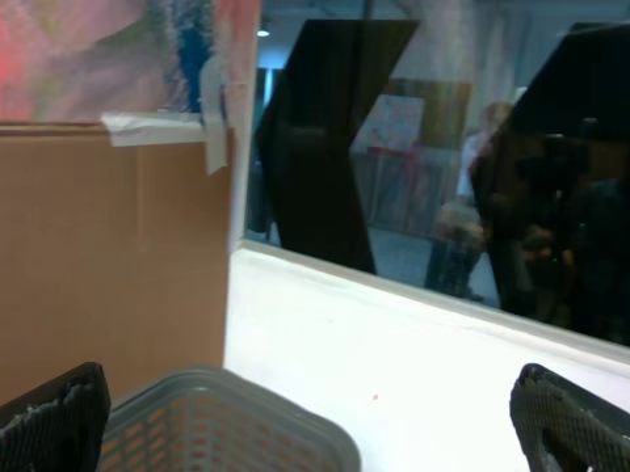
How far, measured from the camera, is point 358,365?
77.6 centimetres

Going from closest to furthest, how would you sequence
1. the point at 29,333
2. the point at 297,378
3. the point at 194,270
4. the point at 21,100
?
the point at 21,100 < the point at 29,333 < the point at 194,270 < the point at 297,378

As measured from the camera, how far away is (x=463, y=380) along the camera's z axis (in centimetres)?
69.2

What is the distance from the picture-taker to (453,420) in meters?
0.709

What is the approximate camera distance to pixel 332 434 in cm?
51.7

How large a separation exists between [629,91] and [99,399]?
69.0 centimetres

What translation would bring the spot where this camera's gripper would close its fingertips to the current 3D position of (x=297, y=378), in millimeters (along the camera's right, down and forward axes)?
(-33, 249, 751)

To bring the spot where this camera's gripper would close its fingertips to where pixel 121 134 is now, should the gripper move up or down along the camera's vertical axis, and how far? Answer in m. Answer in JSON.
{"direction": "up", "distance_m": 0.174}

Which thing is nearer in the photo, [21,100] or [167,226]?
[21,100]

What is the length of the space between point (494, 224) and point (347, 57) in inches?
14.46

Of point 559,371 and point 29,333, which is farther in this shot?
point 559,371

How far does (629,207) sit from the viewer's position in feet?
1.908

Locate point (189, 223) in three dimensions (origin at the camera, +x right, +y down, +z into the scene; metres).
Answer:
(-0.219, -0.022, 0.740)

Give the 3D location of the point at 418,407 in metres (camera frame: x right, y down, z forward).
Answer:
(0.177, 0.295, 0.736)

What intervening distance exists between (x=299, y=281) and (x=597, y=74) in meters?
0.559

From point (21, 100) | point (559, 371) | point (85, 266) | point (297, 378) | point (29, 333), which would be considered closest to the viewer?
point (21, 100)

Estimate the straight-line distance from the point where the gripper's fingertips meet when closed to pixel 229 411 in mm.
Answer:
546

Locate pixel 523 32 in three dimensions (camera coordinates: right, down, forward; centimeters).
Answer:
(29.2, -28.7, 59.9)

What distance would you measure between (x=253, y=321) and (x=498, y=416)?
474mm

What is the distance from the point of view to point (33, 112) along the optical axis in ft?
1.573

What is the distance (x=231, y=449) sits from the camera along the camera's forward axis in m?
0.598

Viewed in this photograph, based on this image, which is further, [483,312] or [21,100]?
[483,312]

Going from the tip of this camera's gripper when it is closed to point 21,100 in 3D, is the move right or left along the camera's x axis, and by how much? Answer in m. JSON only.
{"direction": "left", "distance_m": 0.325}

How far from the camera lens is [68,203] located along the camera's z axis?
1.767 ft

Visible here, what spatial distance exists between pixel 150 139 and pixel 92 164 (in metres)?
0.101

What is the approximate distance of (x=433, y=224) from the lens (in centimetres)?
70.8

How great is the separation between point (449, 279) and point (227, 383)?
38.9cm
